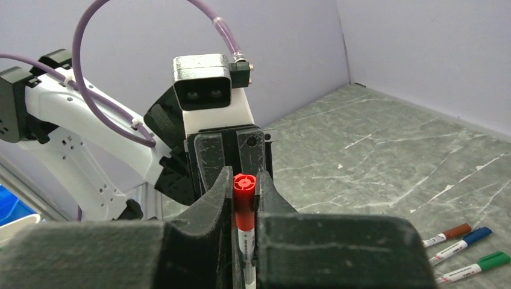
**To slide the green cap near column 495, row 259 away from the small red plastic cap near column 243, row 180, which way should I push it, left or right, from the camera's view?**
right

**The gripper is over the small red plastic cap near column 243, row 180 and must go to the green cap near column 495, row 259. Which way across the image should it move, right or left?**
right

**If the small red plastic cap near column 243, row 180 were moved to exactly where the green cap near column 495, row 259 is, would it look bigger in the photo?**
no

